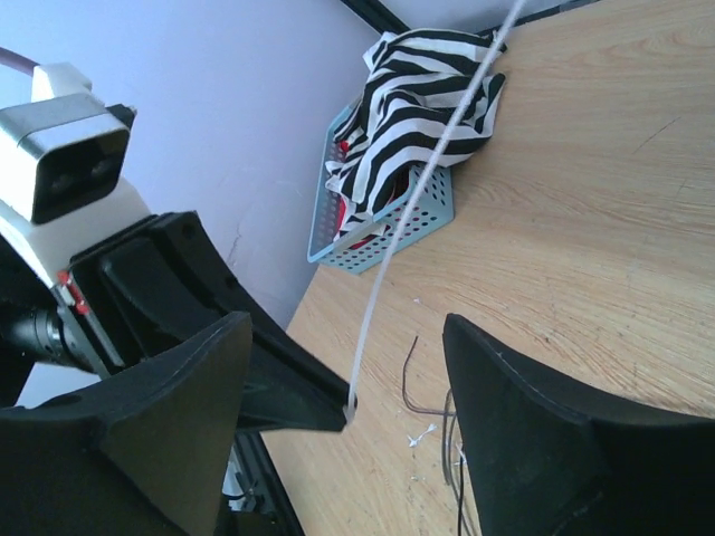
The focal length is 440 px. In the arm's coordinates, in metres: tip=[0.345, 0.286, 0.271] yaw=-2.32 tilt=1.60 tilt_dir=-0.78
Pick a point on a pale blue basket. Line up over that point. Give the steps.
Pale blue basket: pixel (432, 212)
Spot straight below the gripper: (685, 465)
Gap right in the picture ≈ -0.119 m
Gap up in the picture ≈ 0.306 m
Picture right, in the arm's axes = (cos(yaw), sin(yaw)) = (cos(-2.32), sin(-2.32)) = (-0.681, -0.732)
Picture up, in the arm's axes = (-sin(yaw), cos(yaw)) = (0.732, -0.681)
Move = gap right × picture right + gap up × picture up = -0.119 × (-0.681, -0.732) + 0.306 × (0.732, -0.681) = (0.305, -0.121) m
Target = tip + move = (0.345, 0.286) + (0.305, -0.121) = (0.650, 0.165) m
Length of the move = √(0.305² + (-0.121)²) = 0.328 m
Lined up to begin with (within 0.02 m)? 0.328 ≥ 0.02, so no
